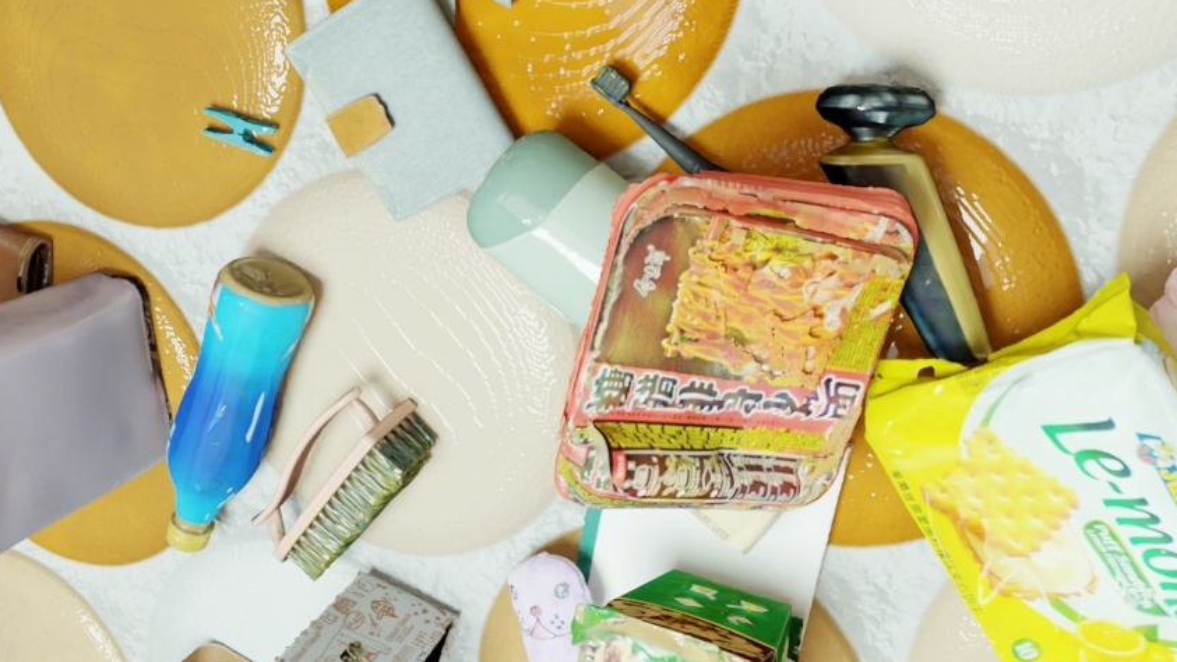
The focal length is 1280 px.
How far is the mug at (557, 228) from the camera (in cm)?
74.2
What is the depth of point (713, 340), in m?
0.62
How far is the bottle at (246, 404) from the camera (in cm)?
86.5
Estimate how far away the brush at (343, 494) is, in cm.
84.8
